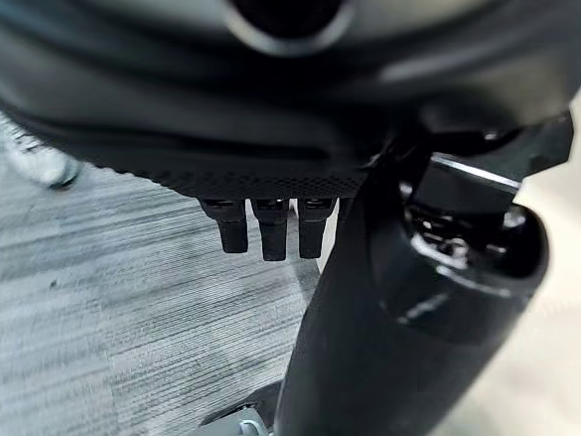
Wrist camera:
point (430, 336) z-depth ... 0.055 m.
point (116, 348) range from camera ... 0.565 m.
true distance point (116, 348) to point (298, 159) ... 0.648 m.
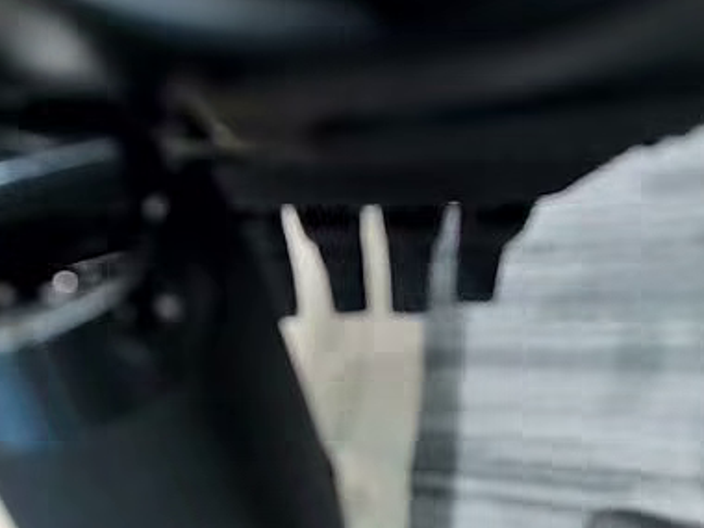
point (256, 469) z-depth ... 0.066 m.
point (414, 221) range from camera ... 0.114 m.
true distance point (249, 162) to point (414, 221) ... 0.056 m.
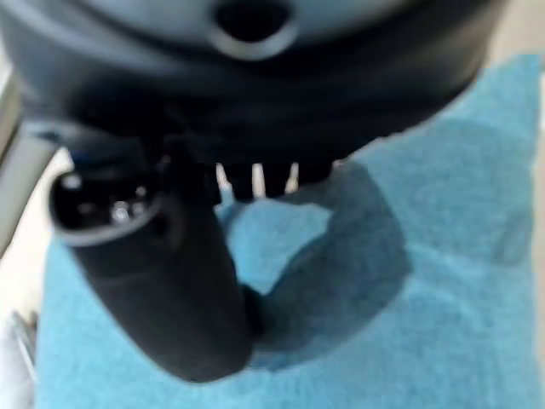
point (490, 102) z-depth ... 0.117 m.
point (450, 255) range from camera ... 0.112 m.
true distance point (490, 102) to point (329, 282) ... 0.111 m.
